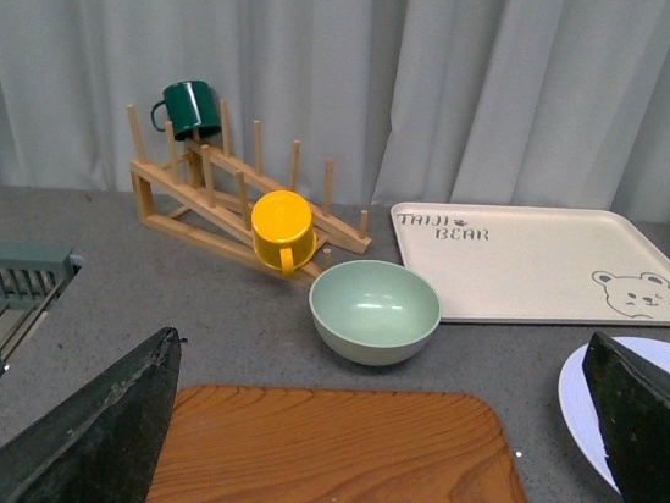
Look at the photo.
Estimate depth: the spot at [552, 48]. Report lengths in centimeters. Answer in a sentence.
Looking through the camera, the spot at [552, 48] is about 65.9 cm away.

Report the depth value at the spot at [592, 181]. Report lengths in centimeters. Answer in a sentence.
The depth of the spot at [592, 181] is 77.3 cm.

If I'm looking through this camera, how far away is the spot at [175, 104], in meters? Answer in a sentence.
The range from the camera to the spot at [175, 104] is 0.684 m.

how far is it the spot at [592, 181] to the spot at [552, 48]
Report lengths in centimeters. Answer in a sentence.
A string stretched from the spot at [592, 181] to the spot at [552, 48] would measure 23.0 cm.

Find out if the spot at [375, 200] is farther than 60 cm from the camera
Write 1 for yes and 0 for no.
1

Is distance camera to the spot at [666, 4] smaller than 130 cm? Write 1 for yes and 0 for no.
1

